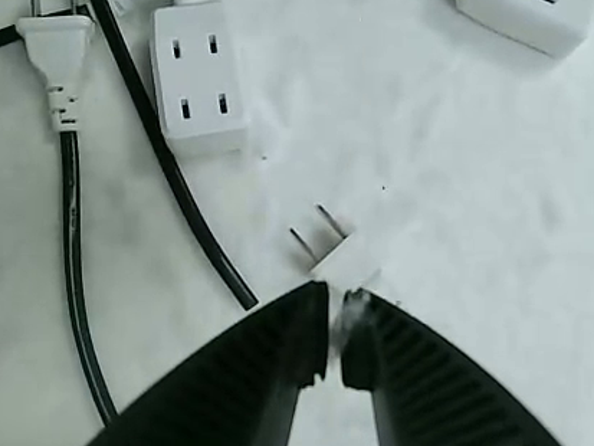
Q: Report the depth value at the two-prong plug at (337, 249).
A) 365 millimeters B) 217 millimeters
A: B
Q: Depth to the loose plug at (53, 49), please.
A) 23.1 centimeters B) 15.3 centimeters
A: A
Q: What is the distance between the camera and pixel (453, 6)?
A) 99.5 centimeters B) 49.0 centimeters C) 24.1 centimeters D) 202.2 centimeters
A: C
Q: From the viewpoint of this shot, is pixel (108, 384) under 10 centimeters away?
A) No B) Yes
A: A
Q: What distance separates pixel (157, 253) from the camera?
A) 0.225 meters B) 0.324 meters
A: A
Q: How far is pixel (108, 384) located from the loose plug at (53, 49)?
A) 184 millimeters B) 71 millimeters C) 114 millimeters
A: C
